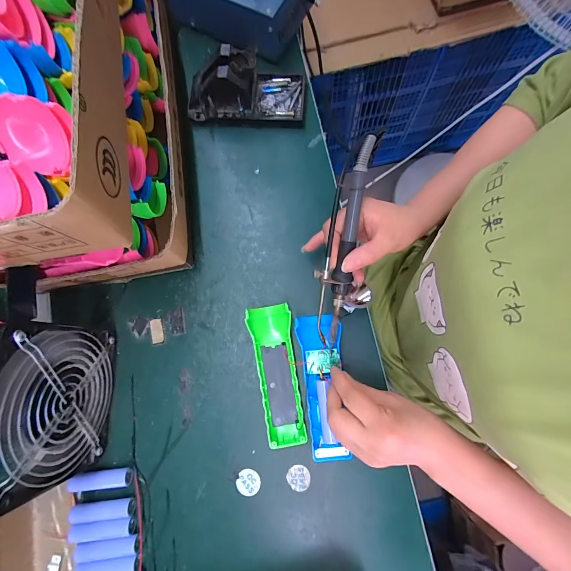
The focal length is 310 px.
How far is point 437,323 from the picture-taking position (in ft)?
0.830

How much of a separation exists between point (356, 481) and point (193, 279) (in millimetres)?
301

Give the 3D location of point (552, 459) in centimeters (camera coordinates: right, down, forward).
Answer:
(15.5, 10.1, 17.7)

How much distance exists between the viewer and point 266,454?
350 millimetres

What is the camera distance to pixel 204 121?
42.5 cm

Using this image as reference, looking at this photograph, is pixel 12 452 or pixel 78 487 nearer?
pixel 12 452

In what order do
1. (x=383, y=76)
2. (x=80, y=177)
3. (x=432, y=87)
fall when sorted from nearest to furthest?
(x=80, y=177) < (x=383, y=76) < (x=432, y=87)

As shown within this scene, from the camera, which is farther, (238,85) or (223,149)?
(223,149)

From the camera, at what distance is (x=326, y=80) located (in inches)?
28.88

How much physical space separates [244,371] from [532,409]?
0.272 meters

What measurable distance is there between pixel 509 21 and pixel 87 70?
0.796 meters

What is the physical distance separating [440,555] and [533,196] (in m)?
0.942

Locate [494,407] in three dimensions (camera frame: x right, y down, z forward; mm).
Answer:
(136, 79, 198)

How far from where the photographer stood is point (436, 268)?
0.828 ft

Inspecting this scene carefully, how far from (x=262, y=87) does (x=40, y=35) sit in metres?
0.247

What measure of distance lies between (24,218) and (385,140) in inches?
44.31

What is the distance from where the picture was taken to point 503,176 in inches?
8.27

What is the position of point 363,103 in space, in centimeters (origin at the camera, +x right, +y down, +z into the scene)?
(21.9, -51.3, 86.1)

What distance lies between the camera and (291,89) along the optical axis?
425 millimetres

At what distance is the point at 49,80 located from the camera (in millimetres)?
260

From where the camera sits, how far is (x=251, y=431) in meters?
0.355

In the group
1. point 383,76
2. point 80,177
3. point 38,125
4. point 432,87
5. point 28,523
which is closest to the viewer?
point 80,177
